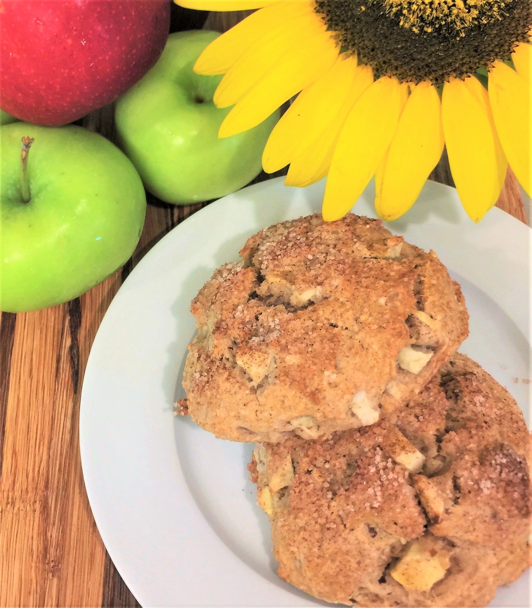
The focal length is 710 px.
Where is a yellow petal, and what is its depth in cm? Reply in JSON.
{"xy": [363, 145], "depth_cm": 23.8}
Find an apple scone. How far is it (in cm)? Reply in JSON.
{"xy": [319, 331], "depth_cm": 22.9}
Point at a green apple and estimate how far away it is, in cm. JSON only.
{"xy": [186, 129], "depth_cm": 26.3}
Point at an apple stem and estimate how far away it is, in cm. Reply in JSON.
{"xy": [24, 168], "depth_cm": 24.6}
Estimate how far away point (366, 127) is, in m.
0.24
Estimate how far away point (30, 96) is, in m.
0.25
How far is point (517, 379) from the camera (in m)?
0.28
